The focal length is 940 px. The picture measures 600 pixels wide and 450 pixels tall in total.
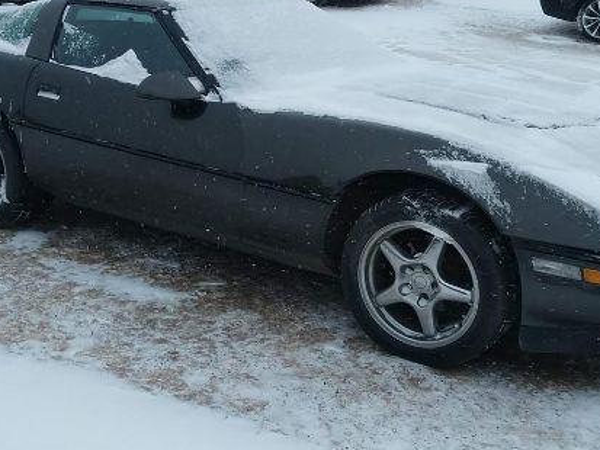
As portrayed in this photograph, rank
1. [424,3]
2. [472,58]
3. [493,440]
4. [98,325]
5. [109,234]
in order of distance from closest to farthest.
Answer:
[493,440] → [98,325] → [109,234] → [472,58] → [424,3]

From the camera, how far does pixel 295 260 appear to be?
13.3 ft

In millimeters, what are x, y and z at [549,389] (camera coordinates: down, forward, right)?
(638, 3610, 966)

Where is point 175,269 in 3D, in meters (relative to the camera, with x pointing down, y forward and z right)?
(0.22, 4.73, -0.63)

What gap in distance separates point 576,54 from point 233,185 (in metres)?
7.81

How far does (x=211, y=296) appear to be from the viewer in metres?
4.40

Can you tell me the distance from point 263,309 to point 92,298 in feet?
2.63

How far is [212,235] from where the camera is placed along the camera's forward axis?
426 cm

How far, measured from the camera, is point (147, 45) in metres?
4.48

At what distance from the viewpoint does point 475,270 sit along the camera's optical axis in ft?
11.4

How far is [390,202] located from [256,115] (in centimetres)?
76

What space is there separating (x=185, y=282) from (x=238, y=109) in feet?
3.13

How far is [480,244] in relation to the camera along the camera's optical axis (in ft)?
11.3

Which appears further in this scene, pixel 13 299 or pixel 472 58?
pixel 472 58

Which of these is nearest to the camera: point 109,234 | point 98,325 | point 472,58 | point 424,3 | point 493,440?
point 493,440

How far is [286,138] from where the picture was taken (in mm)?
3944

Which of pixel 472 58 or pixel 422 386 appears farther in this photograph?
pixel 472 58

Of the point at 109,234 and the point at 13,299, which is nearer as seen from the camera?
the point at 13,299

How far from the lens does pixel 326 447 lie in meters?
3.20

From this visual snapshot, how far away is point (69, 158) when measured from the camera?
4688 millimetres

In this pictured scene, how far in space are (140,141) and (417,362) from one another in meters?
1.65

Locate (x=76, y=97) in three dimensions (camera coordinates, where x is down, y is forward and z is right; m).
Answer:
(-0.62, 4.62, -1.09)

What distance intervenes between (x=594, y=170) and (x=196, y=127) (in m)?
1.70
